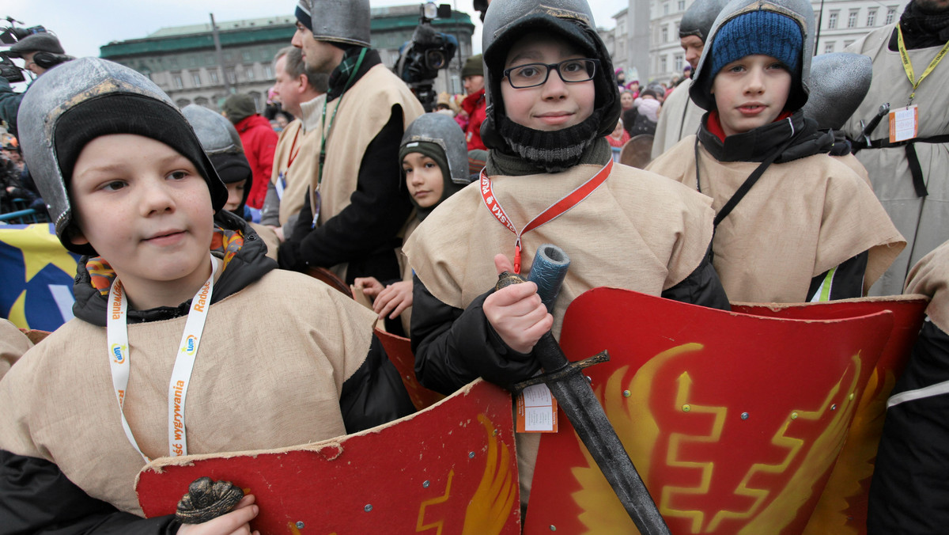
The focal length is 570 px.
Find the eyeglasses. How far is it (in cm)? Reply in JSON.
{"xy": [544, 71], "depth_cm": 77.5}
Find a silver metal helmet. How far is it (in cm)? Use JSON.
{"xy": [80, 100], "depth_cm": 61.8}
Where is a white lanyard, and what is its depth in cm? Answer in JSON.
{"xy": [179, 361], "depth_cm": 67.6}
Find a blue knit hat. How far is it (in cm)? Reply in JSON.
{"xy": [758, 40], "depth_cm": 95.7}
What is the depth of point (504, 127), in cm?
81.4
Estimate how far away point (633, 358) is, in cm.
69.2
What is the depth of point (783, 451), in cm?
70.9
